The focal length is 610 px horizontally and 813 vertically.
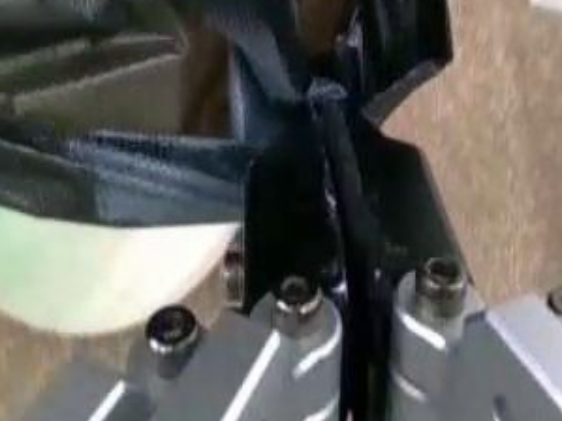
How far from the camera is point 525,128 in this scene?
0.446 metres

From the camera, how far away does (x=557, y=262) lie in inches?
16.39

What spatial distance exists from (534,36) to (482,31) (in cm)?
4.3

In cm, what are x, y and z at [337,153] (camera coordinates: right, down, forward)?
(1.1, -0.8, 11.8)

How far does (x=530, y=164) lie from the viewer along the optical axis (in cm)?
43.6

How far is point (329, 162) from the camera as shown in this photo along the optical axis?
0.383 ft

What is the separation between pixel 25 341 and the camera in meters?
0.348

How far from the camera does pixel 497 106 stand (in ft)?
1.467

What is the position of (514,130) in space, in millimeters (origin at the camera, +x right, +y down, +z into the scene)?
(168, -44, 443)

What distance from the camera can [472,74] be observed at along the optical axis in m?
0.453

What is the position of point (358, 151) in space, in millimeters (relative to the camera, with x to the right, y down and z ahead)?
(15, -9, 119)

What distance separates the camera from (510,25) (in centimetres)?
47.2

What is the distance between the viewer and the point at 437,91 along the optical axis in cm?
44.4
